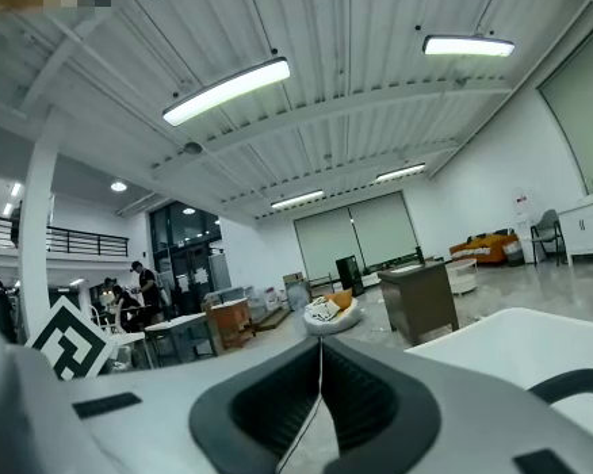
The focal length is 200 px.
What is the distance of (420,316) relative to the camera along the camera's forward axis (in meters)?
1.459

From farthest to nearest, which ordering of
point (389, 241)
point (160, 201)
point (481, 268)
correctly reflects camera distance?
point (160, 201) > point (389, 241) > point (481, 268)

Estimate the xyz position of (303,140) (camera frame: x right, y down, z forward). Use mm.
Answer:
(92, -1476, 2943)

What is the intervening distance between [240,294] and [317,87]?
14.986ft

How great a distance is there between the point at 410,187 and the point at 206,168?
198.98 inches

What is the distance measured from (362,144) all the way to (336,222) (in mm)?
2362

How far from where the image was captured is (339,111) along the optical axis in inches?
86.09

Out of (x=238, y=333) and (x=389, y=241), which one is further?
(x=389, y=241)

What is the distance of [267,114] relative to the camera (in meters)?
2.288

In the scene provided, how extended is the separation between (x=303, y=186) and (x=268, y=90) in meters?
2.349

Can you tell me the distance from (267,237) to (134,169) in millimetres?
3592

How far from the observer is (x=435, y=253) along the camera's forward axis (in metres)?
4.682

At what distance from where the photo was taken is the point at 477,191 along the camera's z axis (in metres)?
3.471

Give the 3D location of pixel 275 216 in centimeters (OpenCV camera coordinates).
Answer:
(-57.8, -57.0, 557.8)

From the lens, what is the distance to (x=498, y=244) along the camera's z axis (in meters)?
2.701

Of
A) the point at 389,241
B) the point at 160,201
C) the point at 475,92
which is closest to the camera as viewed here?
the point at 475,92

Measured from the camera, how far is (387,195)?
4.990m

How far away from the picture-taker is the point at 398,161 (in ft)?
12.702

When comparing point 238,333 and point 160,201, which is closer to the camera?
point 238,333

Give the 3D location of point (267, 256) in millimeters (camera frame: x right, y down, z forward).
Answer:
(-791, 532, 5530)

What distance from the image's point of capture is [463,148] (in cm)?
352.5

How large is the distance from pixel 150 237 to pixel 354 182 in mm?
6730

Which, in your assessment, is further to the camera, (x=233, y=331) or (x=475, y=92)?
(x=233, y=331)
